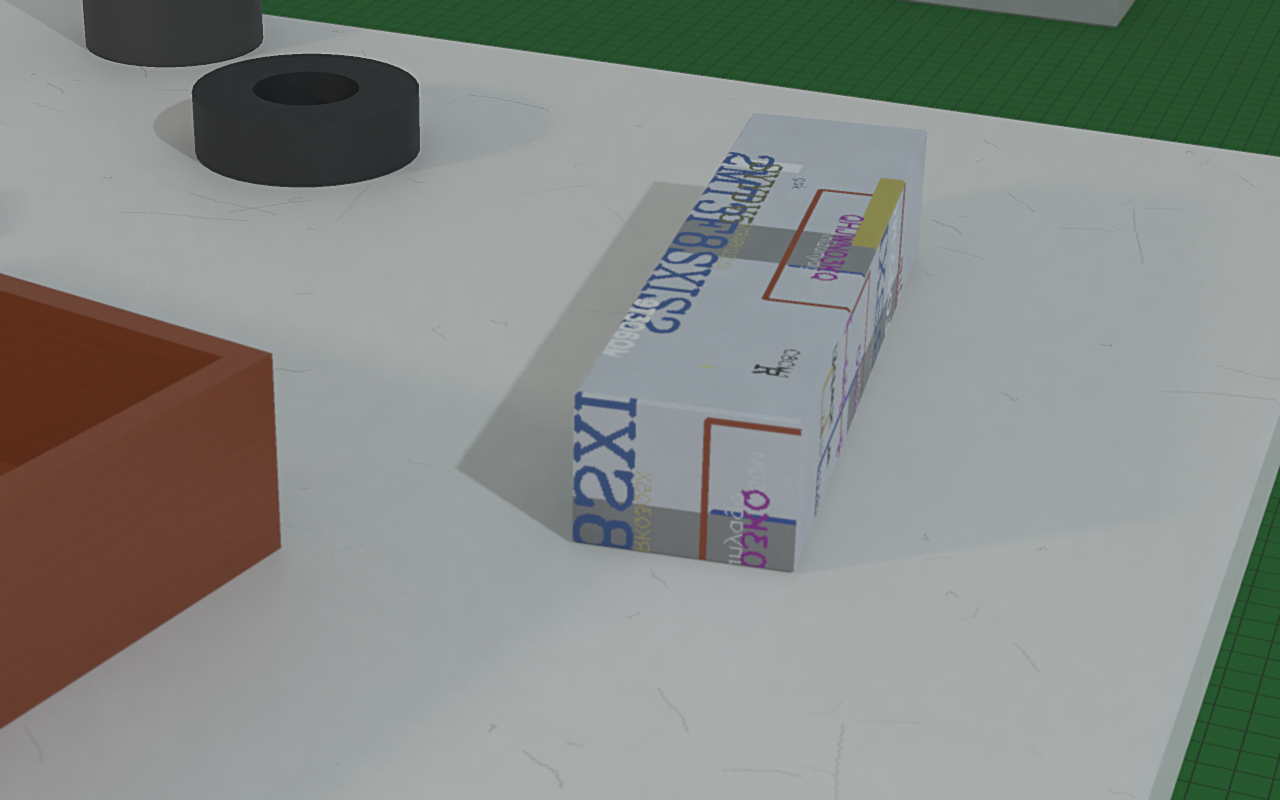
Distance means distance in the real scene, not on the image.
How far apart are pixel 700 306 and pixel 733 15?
2.93 metres

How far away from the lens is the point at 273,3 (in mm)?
3441

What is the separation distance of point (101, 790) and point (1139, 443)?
262 millimetres

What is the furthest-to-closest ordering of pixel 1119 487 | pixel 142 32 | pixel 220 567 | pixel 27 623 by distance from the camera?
pixel 142 32 → pixel 1119 487 → pixel 220 567 → pixel 27 623

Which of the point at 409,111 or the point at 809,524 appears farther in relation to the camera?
the point at 409,111

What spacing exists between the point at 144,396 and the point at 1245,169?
0.38 metres

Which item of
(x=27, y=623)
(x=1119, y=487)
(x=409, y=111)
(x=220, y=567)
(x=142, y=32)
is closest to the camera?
(x=27, y=623)

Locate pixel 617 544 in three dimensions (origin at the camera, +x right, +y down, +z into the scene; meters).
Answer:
(-0.005, 0.031, 0.532)

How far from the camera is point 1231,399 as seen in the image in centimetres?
60.8

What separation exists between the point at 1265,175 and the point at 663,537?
1.005ft

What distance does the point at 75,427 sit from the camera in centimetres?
54.0

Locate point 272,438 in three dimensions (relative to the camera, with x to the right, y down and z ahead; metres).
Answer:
(-0.077, 0.008, 0.517)

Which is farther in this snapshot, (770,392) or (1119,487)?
(1119,487)

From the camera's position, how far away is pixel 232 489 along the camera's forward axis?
20.06 inches

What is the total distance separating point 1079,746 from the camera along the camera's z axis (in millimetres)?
468

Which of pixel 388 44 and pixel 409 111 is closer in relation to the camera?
pixel 409 111

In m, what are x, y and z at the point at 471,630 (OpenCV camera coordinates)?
(-0.034, 0.047, 0.501)

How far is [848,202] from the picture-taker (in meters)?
0.62

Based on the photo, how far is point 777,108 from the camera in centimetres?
79.8

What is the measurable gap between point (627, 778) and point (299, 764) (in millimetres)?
61

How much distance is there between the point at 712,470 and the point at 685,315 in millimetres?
51

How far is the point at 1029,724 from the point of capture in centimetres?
47.4

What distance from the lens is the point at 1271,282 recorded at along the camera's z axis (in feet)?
2.22
